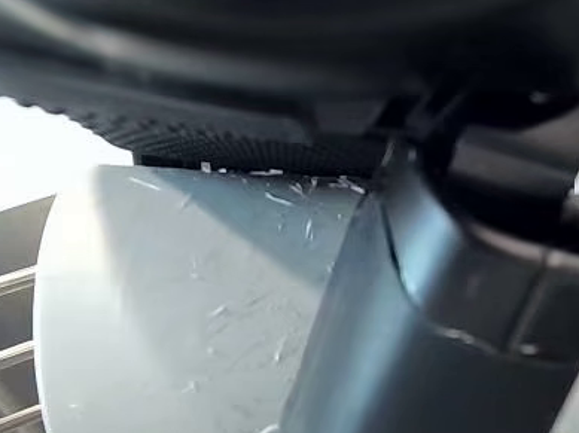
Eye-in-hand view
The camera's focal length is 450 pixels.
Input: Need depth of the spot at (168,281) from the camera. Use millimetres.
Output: ~81 mm
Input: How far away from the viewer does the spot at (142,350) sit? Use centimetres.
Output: ~8 cm
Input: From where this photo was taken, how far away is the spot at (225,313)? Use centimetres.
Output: ~8 cm
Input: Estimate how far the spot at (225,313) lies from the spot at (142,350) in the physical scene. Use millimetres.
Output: ~16 mm
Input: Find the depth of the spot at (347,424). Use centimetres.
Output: ~6 cm
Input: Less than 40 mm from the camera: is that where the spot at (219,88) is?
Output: nope
